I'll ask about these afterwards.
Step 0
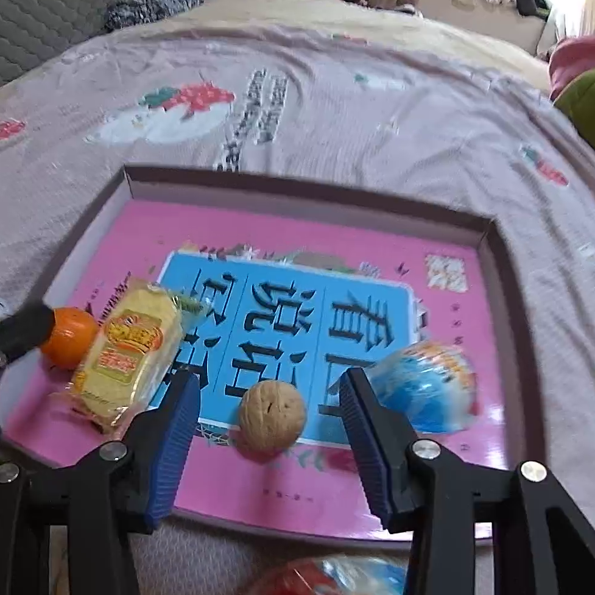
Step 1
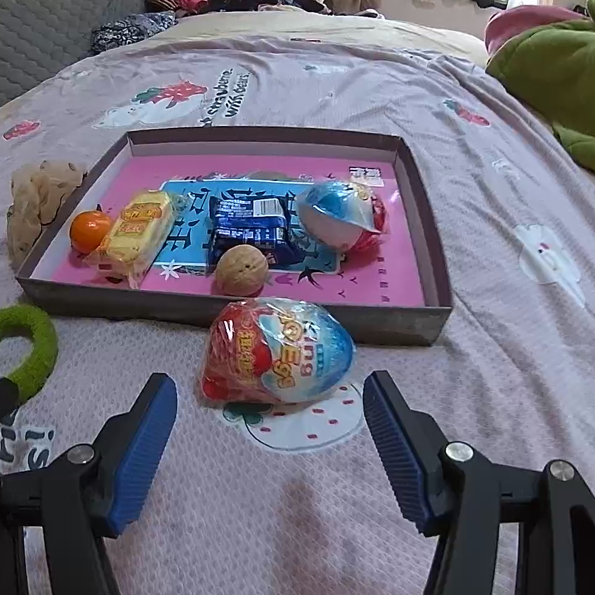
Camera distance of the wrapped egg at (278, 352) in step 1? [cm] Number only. 16.6
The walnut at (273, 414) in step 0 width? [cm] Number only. 3.1
